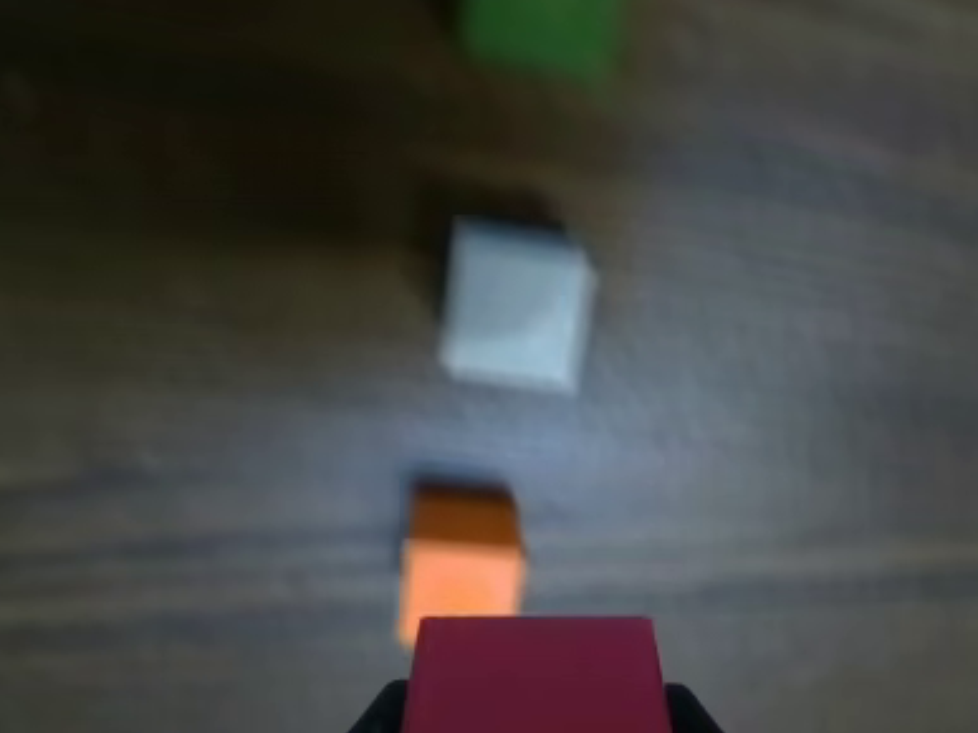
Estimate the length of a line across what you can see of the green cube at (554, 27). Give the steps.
Actual span ≈ 2.8 cm
Edges: (458, 27), (620, 27)
Span in pixels = 620 - 458 = 162 px
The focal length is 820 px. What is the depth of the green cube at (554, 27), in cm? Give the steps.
Depth = focal length * actual span / span in pixels = 820 * 2.8 / 162 = 14.2 cm
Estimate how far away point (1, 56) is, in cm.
15.6
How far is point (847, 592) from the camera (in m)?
0.224
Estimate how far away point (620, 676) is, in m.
0.083
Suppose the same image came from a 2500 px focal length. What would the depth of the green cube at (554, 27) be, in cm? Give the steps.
Depth = focal length * actual span / span in pixels = 2500 * 2.8 / 162 = 43.2 cm
